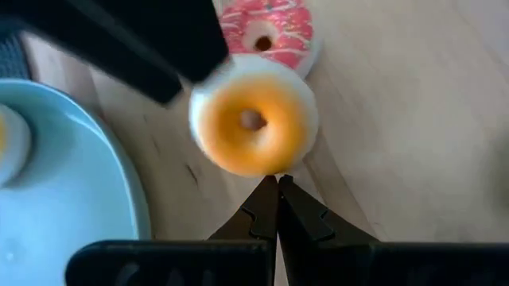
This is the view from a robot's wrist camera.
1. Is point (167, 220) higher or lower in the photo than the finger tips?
Point (167, 220) is lower in the photo.
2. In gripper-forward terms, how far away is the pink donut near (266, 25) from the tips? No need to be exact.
Approx. 33 mm.
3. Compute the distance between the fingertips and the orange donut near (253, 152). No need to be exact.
The gap is 23 mm.
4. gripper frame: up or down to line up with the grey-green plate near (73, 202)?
In the end effector's frame, pointing straight at the grey-green plate near (73, 202) requires the gripper to move down.
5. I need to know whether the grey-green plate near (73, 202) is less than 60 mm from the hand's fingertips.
No
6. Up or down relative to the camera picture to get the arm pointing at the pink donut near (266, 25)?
Shift up, then it points at the pink donut near (266, 25).
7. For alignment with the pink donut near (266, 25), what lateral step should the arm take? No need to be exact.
About 6 mm left, I think.
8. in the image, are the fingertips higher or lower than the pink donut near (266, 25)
The fingertips are lower in the image.
